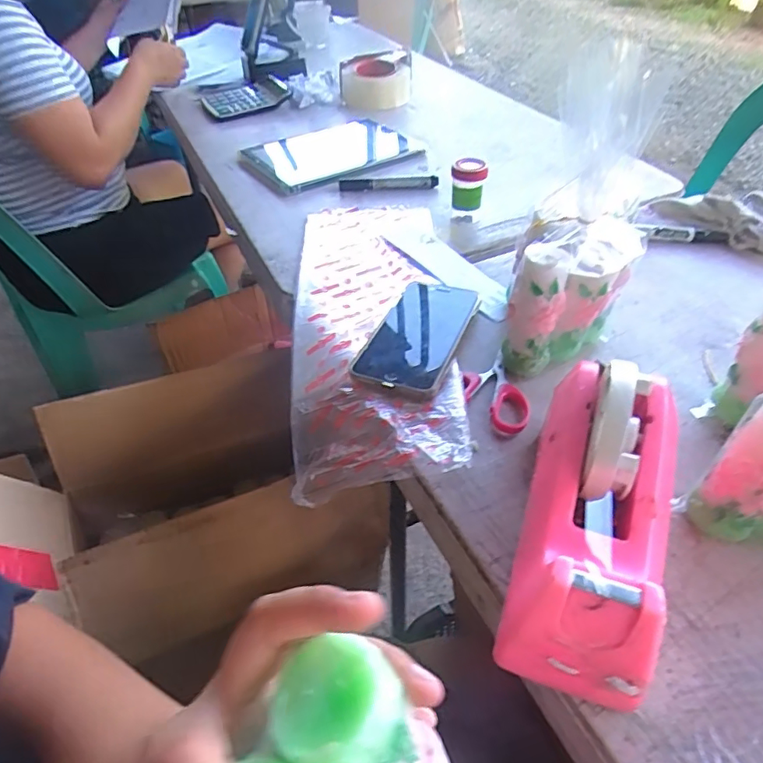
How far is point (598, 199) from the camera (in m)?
0.402
